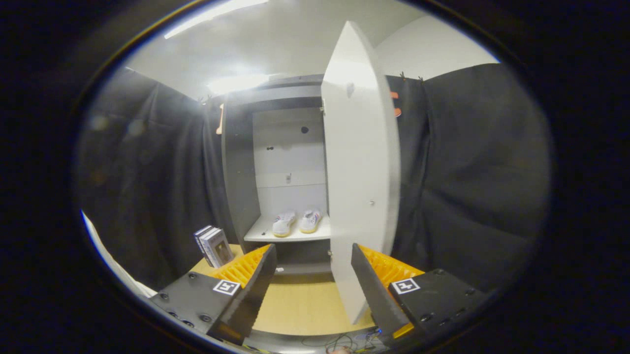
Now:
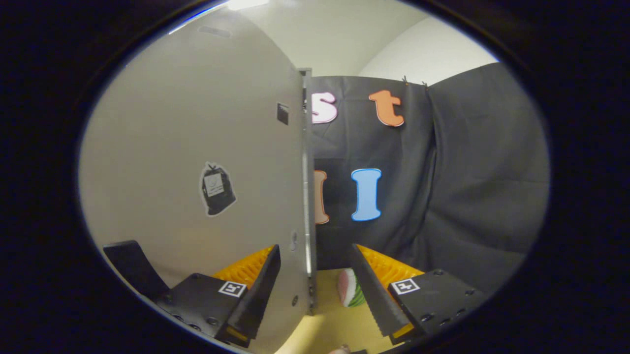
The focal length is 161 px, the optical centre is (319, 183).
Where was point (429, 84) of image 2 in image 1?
[424, 79]
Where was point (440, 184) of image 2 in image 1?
[433, 165]
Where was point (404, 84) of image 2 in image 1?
[402, 79]
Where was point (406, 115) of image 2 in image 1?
[403, 107]
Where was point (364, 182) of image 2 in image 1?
hidden
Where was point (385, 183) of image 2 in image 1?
hidden
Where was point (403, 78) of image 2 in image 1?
[401, 74]
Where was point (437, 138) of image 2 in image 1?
[430, 127]
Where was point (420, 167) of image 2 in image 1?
[415, 151]
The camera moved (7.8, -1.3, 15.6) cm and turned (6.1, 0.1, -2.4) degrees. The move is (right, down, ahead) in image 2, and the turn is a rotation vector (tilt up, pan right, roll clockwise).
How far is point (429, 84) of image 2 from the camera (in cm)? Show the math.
In image 1: (424, 79)
Lens distortion: too large to triangulate
Estimated depth: about 68.4 cm
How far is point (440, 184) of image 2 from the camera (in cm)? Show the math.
In image 1: (433, 165)
Lens distortion: too large to triangulate
Estimated depth: about 70.2 cm
